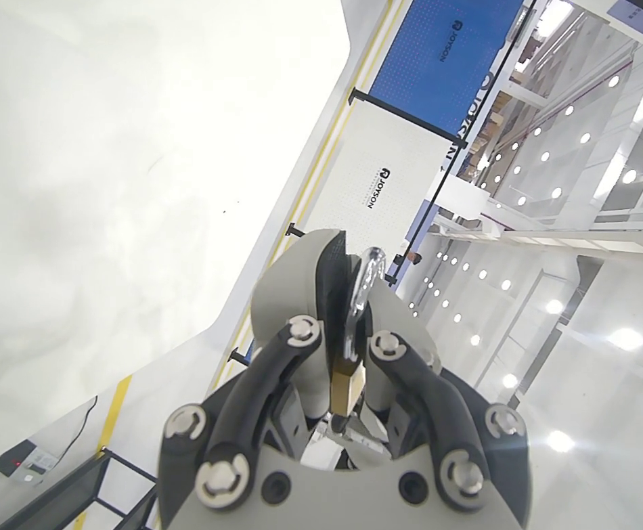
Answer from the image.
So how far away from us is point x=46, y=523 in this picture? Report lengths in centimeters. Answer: 152.3 cm
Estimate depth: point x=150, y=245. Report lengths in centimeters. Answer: 35.5 cm
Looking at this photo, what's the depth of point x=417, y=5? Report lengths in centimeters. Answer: 270.6 cm
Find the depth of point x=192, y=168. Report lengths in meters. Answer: 0.348 m
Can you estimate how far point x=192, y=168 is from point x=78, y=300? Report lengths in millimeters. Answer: 162 mm
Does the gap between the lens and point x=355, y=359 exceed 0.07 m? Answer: yes
